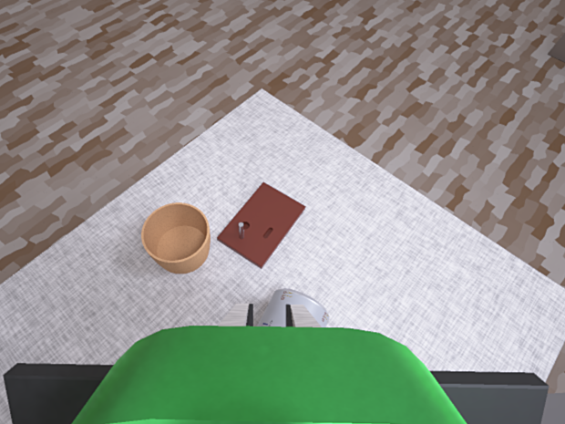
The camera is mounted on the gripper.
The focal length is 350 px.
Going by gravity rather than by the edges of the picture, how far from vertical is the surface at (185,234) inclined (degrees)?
90

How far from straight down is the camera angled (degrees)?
31

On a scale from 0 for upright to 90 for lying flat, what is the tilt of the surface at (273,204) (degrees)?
90

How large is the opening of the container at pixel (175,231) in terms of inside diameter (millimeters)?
73

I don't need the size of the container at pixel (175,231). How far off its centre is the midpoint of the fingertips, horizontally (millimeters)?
178

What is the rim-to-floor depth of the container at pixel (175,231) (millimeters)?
47

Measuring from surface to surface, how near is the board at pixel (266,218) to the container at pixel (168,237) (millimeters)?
10

